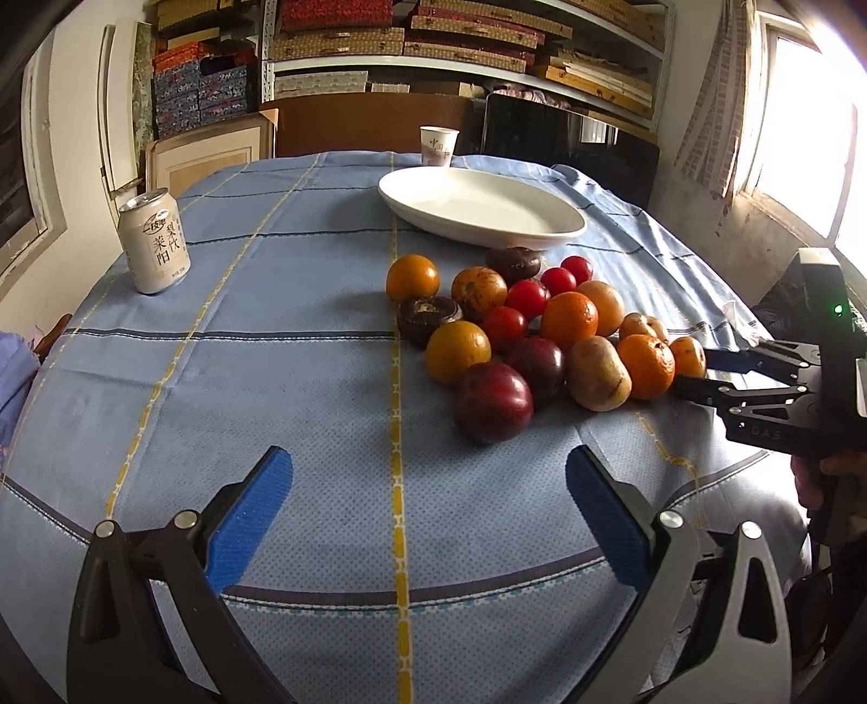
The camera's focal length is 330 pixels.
- Which lies at a shorter distance from the camera: the blue tablecloth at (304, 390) or the empty white plate?
= blue tablecloth
- what is distance between the blue tablecloth and the paper cup at (439, 145)
In centimeters, please. Number only.
= 53.9
- How far does the camera sit from the drink can (centimeters)? Number only.
= 20.6
